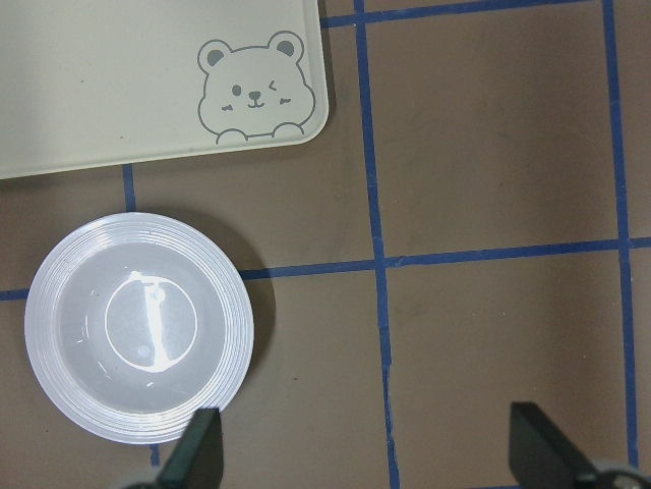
Input: quick check: the tray at (109, 82) left or right of the tool tip
Output: Left, judging by the image.
Input: Sideways adjustment for the white round plate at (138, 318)? Roughly is fine.
Output: It comes to 206 millimetres left.
Input: up or down in the picture so the gripper points at the tray at (109, 82)
Output: Shift up.
